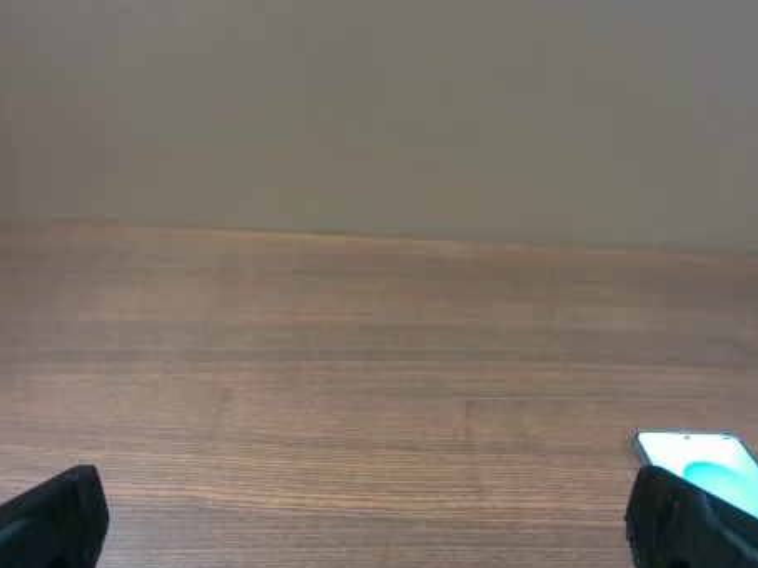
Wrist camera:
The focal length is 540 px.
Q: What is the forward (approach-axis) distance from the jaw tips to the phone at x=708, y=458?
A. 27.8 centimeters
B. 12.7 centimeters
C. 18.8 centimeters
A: C.
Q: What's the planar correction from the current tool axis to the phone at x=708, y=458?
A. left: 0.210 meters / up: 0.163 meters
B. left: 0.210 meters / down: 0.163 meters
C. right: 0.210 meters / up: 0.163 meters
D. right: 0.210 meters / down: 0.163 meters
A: D.
